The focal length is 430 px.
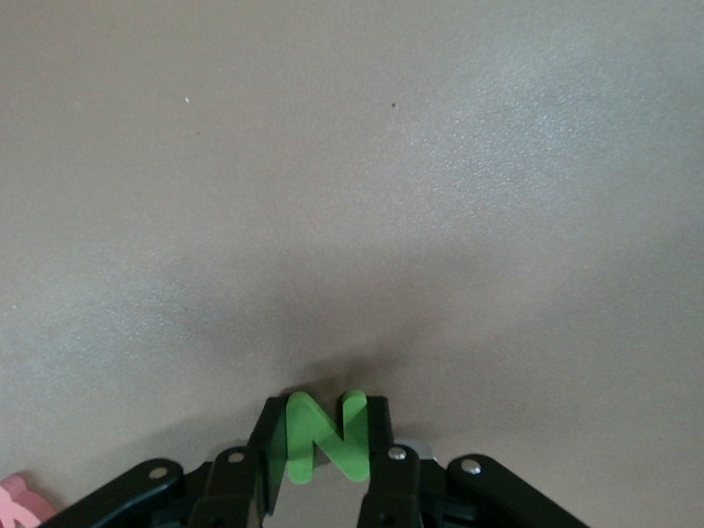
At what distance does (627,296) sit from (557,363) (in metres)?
0.033

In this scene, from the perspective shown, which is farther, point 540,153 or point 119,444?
point 119,444

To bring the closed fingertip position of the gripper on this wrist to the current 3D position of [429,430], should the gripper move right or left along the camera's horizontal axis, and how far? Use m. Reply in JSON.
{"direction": "right", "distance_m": 0.038}

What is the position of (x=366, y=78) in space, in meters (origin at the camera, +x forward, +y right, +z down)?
(0.146, 0.004, -0.065)

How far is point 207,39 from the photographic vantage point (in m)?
0.149

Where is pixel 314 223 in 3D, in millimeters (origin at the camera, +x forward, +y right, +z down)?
(152, -14, -15)

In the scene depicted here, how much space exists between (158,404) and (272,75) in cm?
12.9

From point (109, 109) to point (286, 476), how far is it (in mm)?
152

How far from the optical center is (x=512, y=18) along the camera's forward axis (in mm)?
141

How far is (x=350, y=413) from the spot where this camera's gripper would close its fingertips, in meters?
0.020

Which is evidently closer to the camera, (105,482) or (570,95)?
(570,95)

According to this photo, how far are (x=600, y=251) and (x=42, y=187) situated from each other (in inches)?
8.01

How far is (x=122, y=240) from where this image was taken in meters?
0.158

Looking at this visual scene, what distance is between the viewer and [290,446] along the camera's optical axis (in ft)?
0.492

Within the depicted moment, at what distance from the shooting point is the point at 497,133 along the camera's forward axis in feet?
0.473

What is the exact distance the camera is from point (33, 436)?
0.167 meters

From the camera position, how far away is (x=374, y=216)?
0.150 metres

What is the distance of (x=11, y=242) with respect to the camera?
16.1 centimetres

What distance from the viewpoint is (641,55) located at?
13.9 cm

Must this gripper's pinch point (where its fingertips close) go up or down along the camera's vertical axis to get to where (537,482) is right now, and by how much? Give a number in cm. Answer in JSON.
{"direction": "down", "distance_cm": 1.9}

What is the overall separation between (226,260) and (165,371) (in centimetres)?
4.9

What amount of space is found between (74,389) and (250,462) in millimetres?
96

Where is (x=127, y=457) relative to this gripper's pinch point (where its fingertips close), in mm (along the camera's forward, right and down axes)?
(1, -78, 15)

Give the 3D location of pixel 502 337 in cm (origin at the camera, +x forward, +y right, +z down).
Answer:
(15.0, 5.2, 2.5)
